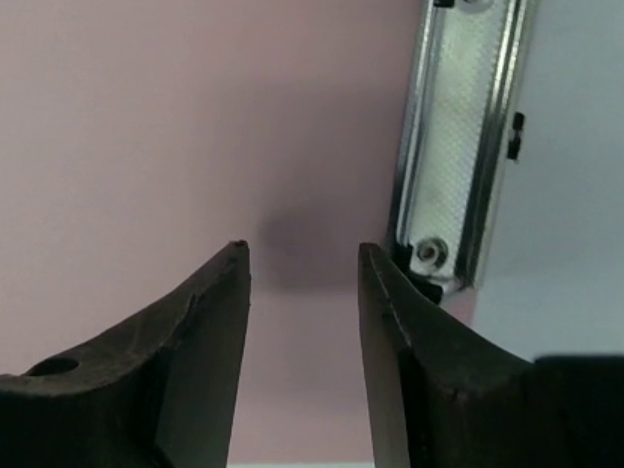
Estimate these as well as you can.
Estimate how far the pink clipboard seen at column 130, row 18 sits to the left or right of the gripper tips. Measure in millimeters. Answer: Left by 39mm
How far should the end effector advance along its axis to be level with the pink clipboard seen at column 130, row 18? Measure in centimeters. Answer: Around 3.4cm
